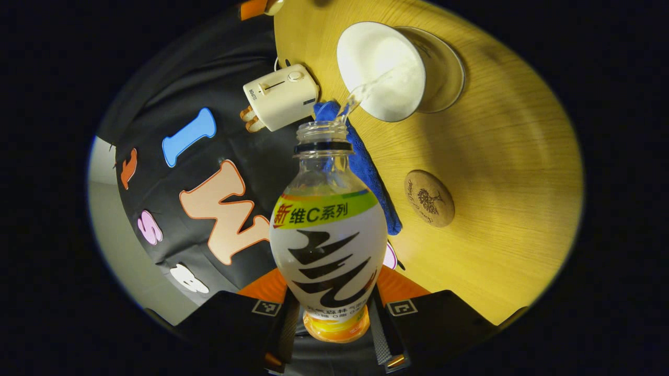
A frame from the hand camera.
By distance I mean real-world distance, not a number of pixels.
| point (270, 191) to point (305, 198) straight line | 23.7 inches |
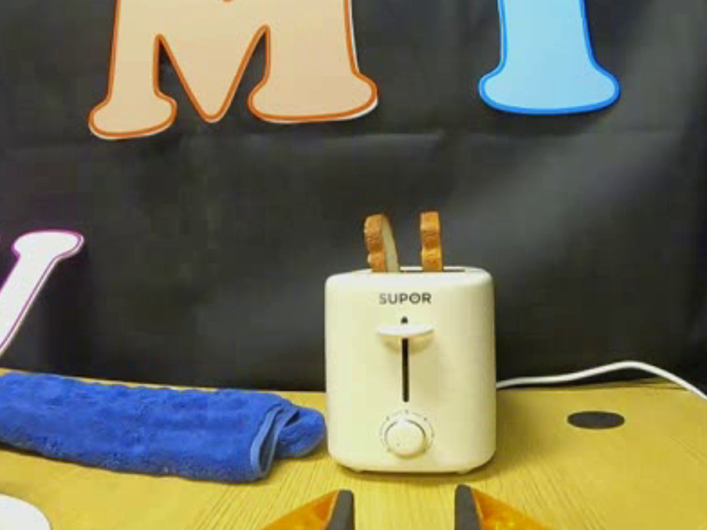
| the toaster at (412, 368) to point (235, 24) straight line | 21.7 inches |
